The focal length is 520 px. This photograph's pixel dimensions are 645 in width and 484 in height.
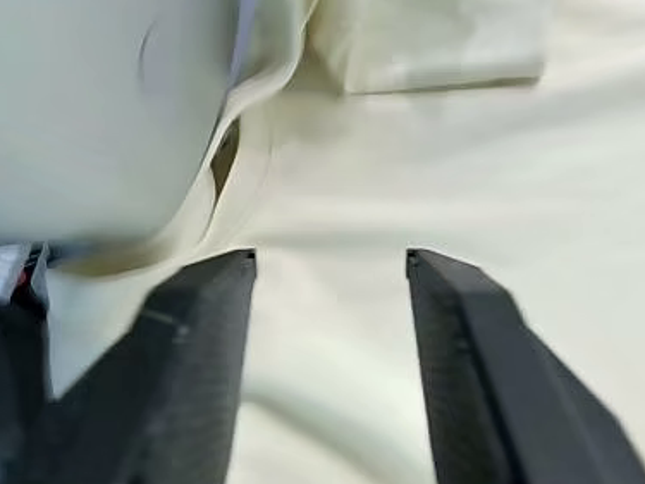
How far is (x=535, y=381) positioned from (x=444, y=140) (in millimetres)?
175

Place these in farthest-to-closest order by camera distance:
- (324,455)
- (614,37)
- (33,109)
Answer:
(614,37), (324,455), (33,109)

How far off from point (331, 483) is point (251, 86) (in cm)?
15.2

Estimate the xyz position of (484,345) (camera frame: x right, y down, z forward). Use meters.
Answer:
(0.021, 0.013, 0.066)

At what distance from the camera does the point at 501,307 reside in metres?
0.07

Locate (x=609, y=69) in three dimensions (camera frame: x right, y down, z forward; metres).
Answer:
(0.129, -0.077, 0.230)

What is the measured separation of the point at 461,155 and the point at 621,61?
88 mm

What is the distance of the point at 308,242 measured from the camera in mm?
213

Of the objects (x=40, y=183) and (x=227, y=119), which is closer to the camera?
(x=40, y=183)

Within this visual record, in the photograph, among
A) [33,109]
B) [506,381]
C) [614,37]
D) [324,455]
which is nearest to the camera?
[506,381]

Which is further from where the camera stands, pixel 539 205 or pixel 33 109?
pixel 539 205

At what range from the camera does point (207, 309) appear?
0.07 meters

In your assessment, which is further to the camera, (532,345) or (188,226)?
(188,226)

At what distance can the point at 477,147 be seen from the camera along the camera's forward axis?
0.22 metres

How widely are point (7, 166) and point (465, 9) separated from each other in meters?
0.20

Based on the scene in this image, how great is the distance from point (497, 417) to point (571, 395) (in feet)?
0.04

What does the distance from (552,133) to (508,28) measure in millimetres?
54

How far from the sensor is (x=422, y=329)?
0.297ft

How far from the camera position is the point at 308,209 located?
0.22 m

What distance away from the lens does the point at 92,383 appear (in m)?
0.06

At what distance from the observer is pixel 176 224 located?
187mm

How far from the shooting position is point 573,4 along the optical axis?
24.4cm

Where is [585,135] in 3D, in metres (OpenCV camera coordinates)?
(0.113, -0.046, 0.220)
